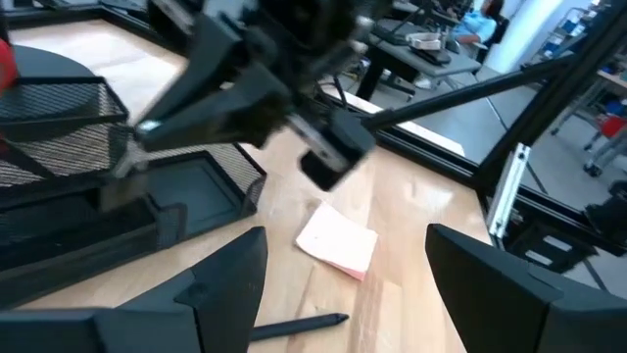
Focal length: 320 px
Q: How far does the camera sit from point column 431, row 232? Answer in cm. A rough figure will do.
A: 10
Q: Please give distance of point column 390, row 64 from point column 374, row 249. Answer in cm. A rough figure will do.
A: 72
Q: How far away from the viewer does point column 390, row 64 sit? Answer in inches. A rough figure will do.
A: 36
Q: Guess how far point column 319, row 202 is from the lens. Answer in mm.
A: 379
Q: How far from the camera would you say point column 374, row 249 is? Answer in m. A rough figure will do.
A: 0.35
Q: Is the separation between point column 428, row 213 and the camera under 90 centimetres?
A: yes
